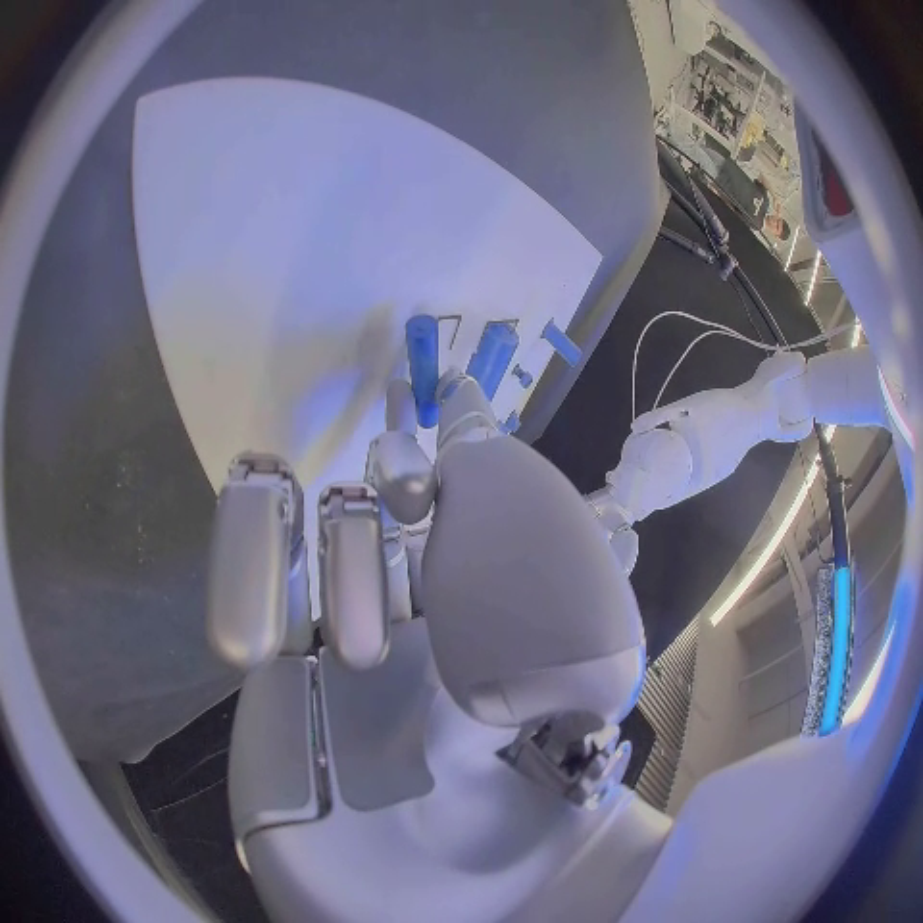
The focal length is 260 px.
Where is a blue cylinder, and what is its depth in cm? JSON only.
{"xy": [498, 345], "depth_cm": 14.7}
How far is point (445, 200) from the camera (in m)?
0.091
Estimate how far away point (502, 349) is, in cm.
14.8
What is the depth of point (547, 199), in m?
0.130
